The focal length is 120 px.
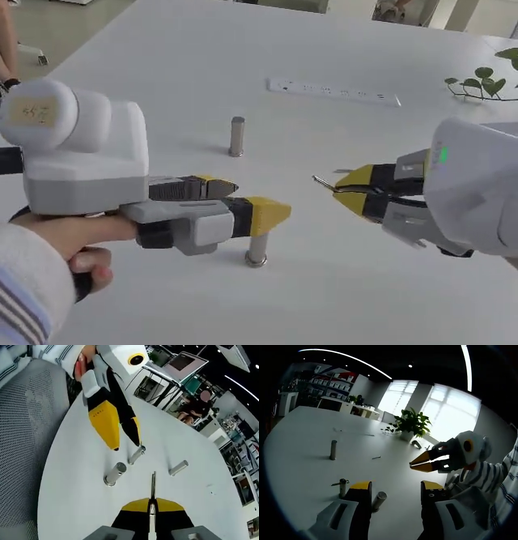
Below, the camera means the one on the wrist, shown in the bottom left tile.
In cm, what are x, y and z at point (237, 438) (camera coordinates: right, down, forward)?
(359.7, -17.2, 266.7)

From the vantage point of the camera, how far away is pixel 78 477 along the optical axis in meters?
0.20

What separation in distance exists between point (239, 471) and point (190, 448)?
4.40 m

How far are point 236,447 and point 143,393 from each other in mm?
4629

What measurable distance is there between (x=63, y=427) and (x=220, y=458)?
104.6 centimetres

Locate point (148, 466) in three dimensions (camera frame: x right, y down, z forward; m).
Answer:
(0.051, 0.066, 0.311)

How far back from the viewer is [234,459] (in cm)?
315.7

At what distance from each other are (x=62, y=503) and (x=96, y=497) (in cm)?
6.8

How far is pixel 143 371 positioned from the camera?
163.7 centimetres

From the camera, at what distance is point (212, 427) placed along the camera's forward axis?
2.77 m

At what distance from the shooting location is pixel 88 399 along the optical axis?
10.4cm

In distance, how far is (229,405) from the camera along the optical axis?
384.5cm

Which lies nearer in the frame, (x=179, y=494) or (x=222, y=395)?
(x=179, y=494)

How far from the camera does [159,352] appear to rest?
3.72m

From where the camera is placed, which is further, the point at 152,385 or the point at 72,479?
the point at 152,385

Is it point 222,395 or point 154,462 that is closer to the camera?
point 154,462

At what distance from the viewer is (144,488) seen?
25.8 centimetres

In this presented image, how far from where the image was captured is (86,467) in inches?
8.88

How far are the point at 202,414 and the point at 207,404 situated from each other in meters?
0.23

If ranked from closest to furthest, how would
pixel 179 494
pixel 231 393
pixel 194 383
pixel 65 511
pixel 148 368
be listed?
pixel 65 511, pixel 179 494, pixel 148 368, pixel 194 383, pixel 231 393

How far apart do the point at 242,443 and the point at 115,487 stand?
5.69 meters

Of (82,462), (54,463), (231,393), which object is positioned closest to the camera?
(54,463)

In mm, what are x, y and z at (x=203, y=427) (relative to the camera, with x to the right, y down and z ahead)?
(2270, -482, 3073)
